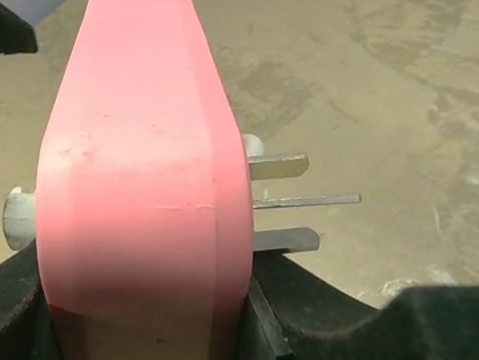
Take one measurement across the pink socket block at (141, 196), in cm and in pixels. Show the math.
Actual size ≈ 3.0 cm
Endpoints: (36, 196), (250, 196)
Apparent size = 250 - 36 = 214 px
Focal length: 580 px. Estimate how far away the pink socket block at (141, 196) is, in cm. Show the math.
Depth = focal length · actual size / apparent size = 580 · 3.0 / 214 = 8.1 cm
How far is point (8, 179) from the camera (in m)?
0.55
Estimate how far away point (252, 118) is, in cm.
47.9
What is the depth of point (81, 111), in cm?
9.0
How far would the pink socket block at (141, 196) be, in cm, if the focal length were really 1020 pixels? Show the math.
Depth = focal length · actual size / apparent size = 1020 · 3.0 / 214 = 14.3 cm
